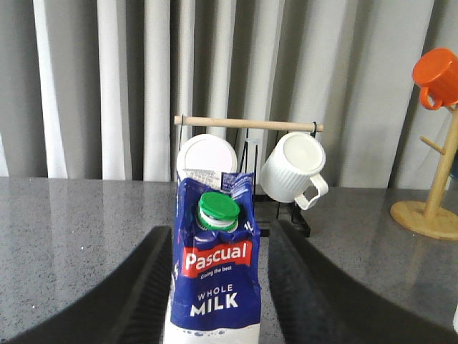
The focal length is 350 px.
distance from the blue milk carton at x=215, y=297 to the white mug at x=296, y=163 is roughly thirty centimetres
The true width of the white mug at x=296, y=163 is ten centimetres.
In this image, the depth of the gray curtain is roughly sixty-nine centimetres.
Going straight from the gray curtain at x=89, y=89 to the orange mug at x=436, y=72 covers sixty-one centimetres.
